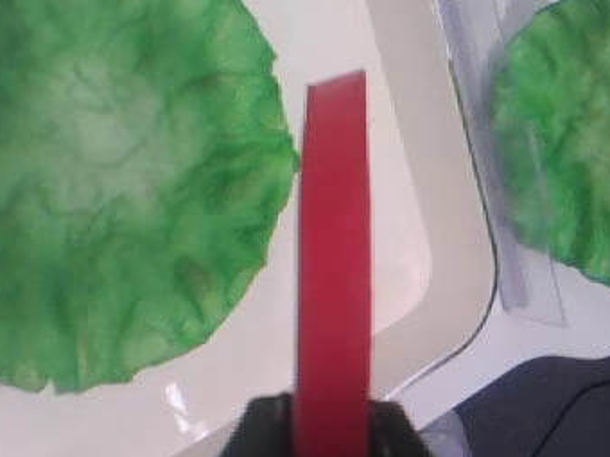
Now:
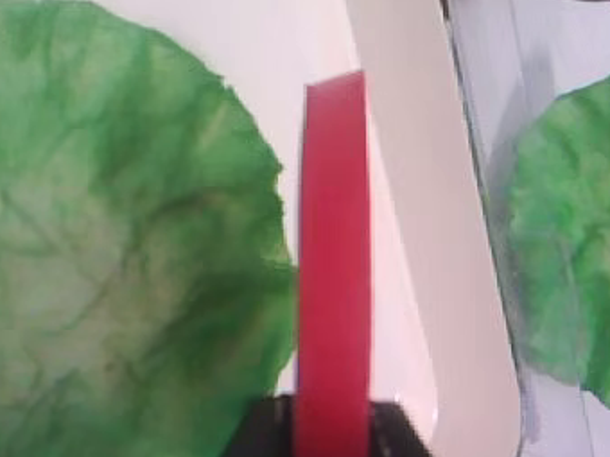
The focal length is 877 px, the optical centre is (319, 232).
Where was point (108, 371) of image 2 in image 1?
[147, 196]
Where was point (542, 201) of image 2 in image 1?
[526, 99]
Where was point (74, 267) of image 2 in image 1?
[123, 122]
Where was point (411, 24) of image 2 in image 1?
out of view
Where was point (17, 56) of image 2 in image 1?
out of view
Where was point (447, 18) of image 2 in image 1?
out of view
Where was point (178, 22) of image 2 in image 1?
out of view
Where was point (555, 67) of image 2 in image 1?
out of view
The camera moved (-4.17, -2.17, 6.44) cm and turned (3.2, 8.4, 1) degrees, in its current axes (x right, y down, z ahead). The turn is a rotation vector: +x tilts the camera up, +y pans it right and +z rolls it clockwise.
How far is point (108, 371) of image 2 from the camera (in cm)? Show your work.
In image 1: (147, 196)
Lens distortion: small
With the camera's turn undone = (147, 196) rotated by (-3.2, -8.4, -1) degrees = (8, 249)
Parallax in y = 249 - 371 = -122 px
Pixels from centre = 249 - 232 = 17 px
Depth = (focal length * move down - pixels from centre * move ahead) / parallax = (877 * (-2.17) - 17 * 6.44) / (-122) = (-1903.09 - 109.48) / (-122) = -2012.57 / (-122) = 16.5 cm
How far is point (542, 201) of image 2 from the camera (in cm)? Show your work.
In image 1: (526, 99)
Lens distortion: small
With the camera's turn undone = (526, 99) rotated by (-3.2, -8.4, -1) degrees = (391, 149)
Parallax in x = 391 - 542 = -151 px
Pixels from centre = 391 - 319 = 72 px
Depth = (focal length * move right - pixels from centre * move ahead) / parallax = (877 * (-4.17) - 72 * 6.44) / (-151) = (-3657.09 - 463.68) / (-151) = -4120.77 / (-151) = 27.3 cm
